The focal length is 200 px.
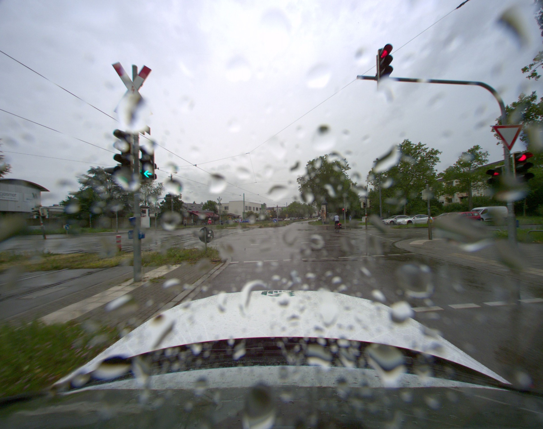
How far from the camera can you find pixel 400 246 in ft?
32.8

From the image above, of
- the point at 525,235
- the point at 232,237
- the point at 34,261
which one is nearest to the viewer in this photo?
the point at 34,261

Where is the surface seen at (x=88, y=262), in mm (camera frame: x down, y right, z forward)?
(1796, -6972, 7576)

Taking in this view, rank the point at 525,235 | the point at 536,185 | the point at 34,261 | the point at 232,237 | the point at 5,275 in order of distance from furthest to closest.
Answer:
the point at 536,185
the point at 232,237
the point at 525,235
the point at 34,261
the point at 5,275

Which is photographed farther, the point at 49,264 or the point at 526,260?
the point at 49,264

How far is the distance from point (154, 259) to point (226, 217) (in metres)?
58.1

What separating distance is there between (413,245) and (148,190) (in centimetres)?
4823

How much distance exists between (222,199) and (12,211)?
1482 inches

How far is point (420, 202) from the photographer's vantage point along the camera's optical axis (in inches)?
1987

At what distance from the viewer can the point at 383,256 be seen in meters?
7.61

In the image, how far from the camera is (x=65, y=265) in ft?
22.5

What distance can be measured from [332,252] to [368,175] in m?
35.0

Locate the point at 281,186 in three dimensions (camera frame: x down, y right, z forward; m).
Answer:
(-4.18, 0.99, 32.07)

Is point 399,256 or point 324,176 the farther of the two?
point 324,176

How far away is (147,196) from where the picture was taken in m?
43.3

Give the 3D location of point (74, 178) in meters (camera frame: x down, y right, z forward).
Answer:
(-9.82, -57.30, 58.09)

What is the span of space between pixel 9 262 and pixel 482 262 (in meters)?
16.7

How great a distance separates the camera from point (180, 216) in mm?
55224

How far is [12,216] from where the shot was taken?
125 feet

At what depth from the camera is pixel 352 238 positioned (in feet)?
44.6

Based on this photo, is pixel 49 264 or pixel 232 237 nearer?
pixel 49 264

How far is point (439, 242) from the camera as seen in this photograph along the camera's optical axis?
10.5m

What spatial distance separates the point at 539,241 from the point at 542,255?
11.5 ft
